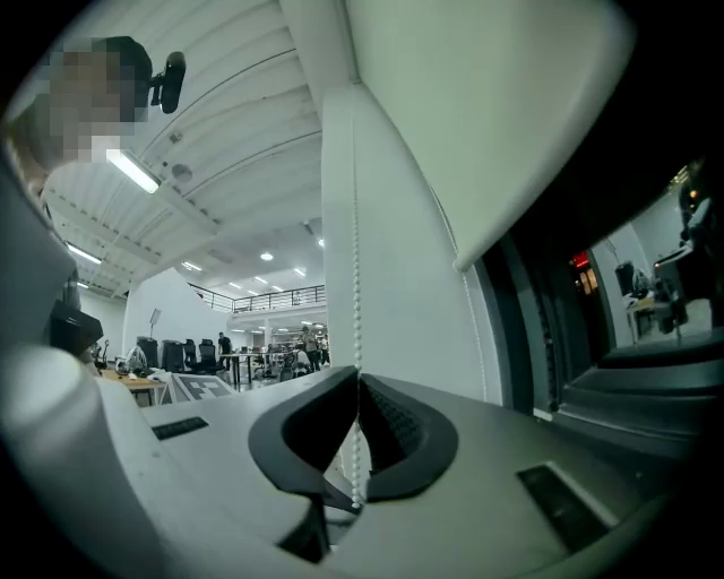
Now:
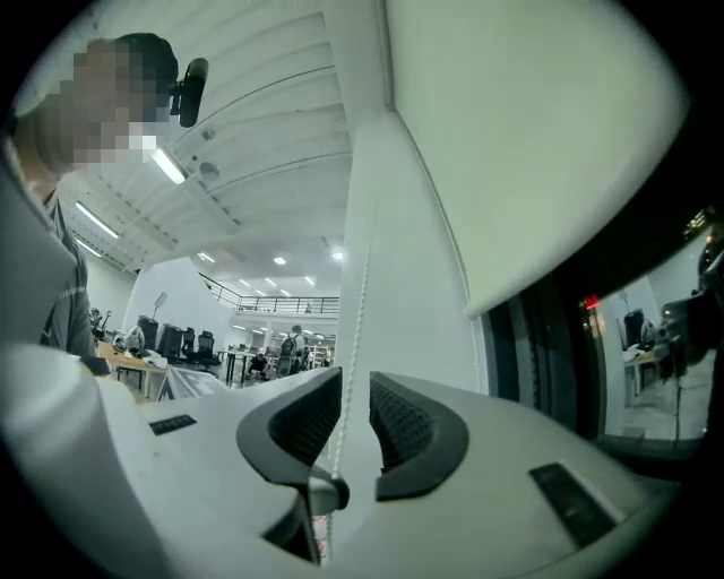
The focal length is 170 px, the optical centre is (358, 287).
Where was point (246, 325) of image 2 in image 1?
[244, 327]
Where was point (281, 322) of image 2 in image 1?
[278, 318]
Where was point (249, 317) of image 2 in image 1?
[246, 318]
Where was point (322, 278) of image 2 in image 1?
[312, 267]
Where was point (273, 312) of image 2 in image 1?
[268, 309]
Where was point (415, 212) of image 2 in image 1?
[389, 162]
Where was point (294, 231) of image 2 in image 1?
[276, 221]
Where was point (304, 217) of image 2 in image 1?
[284, 206]
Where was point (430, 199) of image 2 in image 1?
[402, 150]
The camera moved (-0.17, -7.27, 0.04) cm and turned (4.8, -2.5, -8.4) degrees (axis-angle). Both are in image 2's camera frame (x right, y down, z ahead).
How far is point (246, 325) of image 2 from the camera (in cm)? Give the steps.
In image 1: (244, 327)
Lens distortion: too large to triangulate
Depth by eye ≈ 398.6 cm
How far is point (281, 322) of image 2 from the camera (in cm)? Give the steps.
In image 1: (278, 318)
Lens distortion: small
With the camera's turn undone = (278, 318) rotated by (-4.8, 2.5, 8.4) degrees = (281, 321)
Parallax in y = 321 - 322 = -1 px, too small to triangulate
Depth by eye ≈ 389.6 cm
